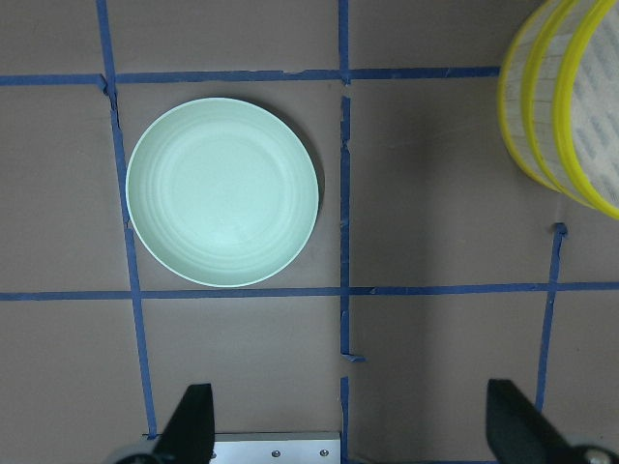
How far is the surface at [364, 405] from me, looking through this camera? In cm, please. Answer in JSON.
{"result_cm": 56.2}
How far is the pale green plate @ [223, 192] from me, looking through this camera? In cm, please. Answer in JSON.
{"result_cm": 48.8}
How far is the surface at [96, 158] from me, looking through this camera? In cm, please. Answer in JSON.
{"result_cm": 48.5}
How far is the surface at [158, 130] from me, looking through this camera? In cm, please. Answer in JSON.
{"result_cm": 45.6}
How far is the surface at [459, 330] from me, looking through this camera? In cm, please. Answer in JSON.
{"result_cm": 53.7}
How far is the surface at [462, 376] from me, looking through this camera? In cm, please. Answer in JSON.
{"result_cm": 55.2}
